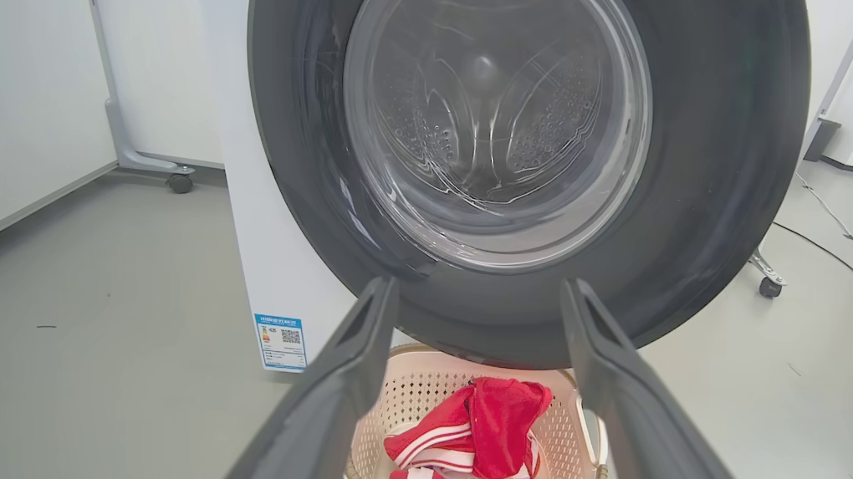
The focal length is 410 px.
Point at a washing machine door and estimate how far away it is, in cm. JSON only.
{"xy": [703, 139], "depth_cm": 28.1}
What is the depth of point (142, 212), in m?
0.981
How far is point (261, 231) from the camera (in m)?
0.492
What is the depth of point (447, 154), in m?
0.475
